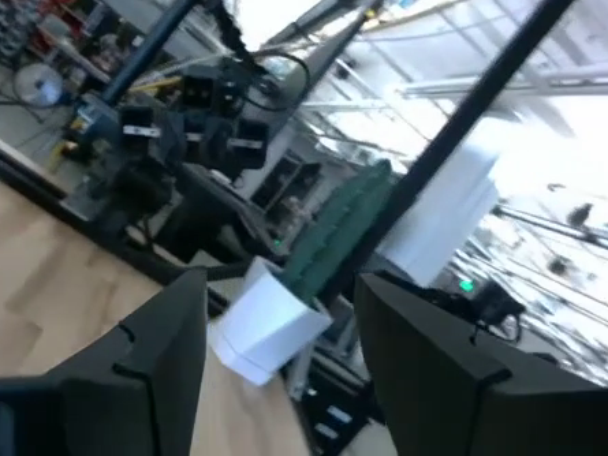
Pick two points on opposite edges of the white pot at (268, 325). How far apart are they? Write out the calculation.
Real size ≈ 13.5 cm
Edge pixels: (226, 365), (291, 293)
Size in pixels = sqrt((291 - 226)^2 + (365 - 293)^2) = 97 px
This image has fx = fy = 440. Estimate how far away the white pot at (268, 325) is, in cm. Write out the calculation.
Distance = focal length * real size / size in pixels = 440 * 13.5 / 97 = 61.2 cm
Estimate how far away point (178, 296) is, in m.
0.089
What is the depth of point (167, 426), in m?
0.070
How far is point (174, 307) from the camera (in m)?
0.083
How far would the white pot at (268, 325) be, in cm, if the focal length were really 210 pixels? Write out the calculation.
Distance = focal length * real size / size in pixels = 210 * 13.5 / 97 = 29.2 cm
